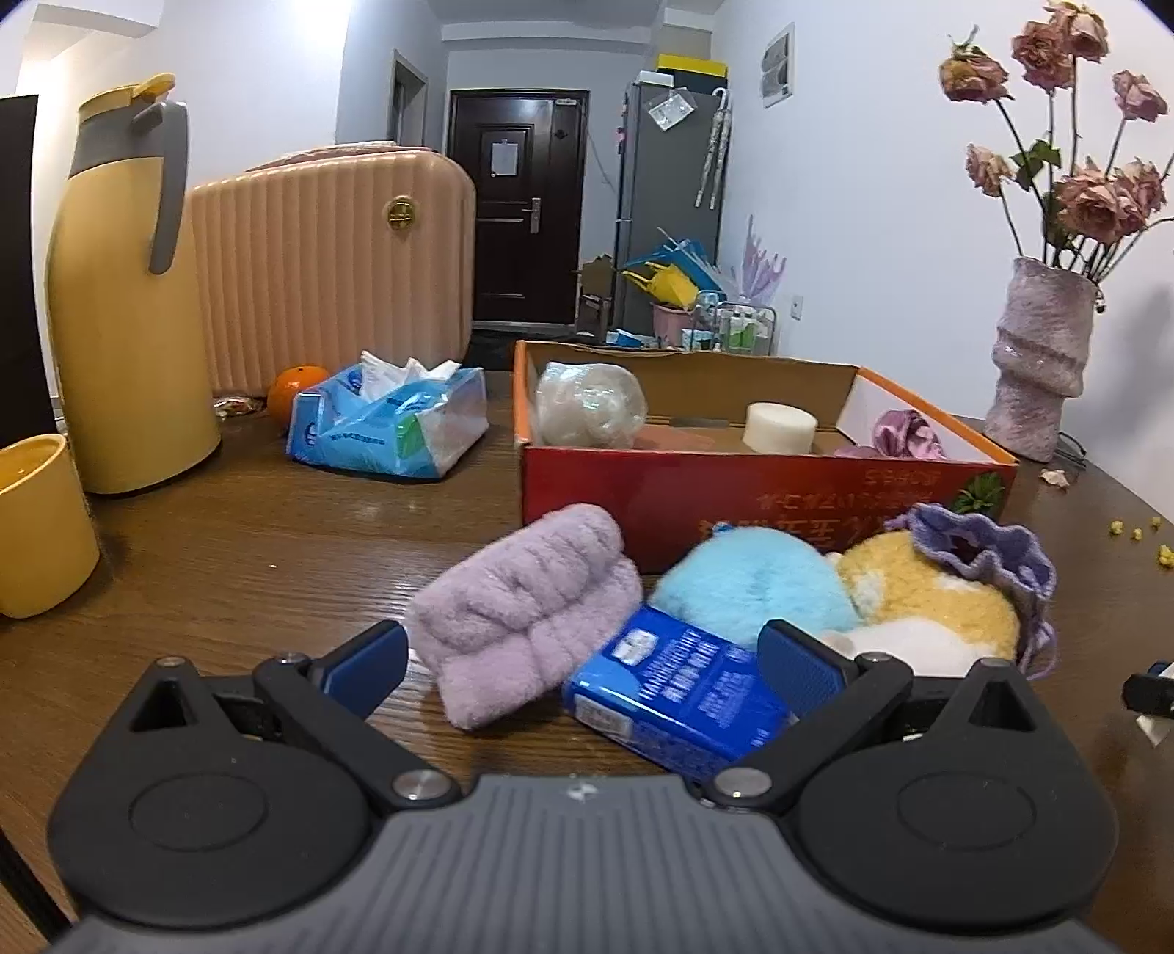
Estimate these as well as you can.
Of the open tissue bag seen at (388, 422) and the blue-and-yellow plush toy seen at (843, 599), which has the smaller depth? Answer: the blue-and-yellow plush toy
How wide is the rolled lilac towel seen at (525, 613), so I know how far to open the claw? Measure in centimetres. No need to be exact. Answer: 6 cm
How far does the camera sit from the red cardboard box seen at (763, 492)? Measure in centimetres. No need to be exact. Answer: 26 cm
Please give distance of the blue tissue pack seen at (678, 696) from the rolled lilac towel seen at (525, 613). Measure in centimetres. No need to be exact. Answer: 6 cm
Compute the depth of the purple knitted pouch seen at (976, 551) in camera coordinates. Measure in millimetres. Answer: 196 mm
